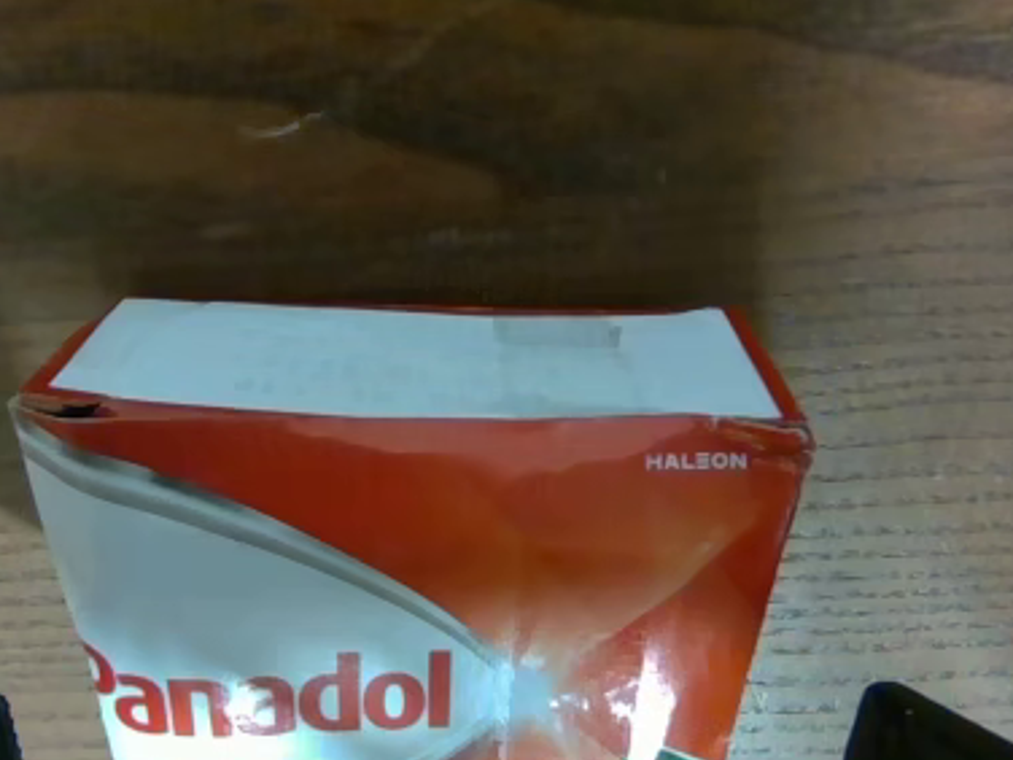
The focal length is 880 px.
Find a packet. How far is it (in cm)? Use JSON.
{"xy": [416, 521], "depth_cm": 7.6}
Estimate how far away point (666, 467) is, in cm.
7.7
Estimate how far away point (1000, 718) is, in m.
0.13
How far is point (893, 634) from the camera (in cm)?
12.7
